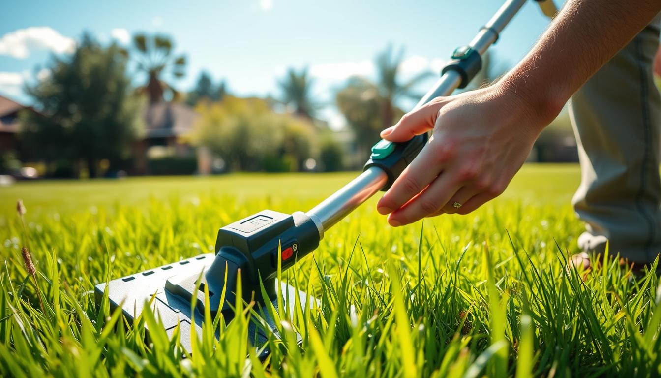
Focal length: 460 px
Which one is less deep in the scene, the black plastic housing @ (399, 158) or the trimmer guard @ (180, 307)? trimmer guard
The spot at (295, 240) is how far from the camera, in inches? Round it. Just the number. 16
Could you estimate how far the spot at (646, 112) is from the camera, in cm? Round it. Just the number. 57
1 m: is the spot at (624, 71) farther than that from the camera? no
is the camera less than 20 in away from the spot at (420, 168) yes
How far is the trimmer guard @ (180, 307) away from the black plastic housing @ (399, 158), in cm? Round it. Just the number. 25
